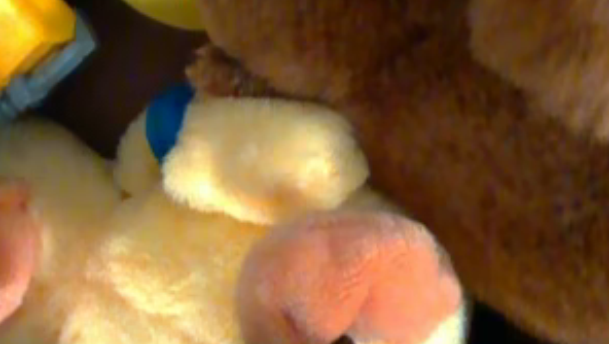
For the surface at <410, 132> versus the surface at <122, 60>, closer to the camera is the surface at <410, 132>.
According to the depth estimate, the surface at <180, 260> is 0.108 m from the camera.
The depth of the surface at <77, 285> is 0.114 m.
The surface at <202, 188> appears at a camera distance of 0.106 m.
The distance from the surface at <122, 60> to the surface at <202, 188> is 0.049 m.
